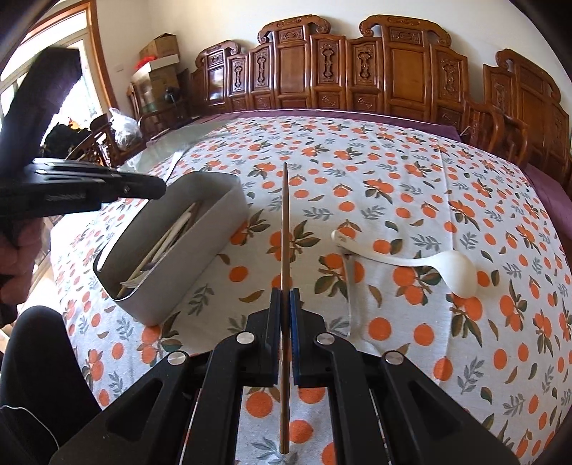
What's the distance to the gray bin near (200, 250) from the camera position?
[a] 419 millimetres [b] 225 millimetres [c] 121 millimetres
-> b
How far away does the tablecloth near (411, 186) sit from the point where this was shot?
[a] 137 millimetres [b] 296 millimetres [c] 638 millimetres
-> b
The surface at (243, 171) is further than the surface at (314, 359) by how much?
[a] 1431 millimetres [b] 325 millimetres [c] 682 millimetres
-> b
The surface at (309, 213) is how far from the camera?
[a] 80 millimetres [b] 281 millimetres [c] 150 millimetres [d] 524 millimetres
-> b
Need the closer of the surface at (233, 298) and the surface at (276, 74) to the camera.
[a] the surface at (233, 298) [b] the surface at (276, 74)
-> a
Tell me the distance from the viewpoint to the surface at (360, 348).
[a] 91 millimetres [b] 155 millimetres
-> b
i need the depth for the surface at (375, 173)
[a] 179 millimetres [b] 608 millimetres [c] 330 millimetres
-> c
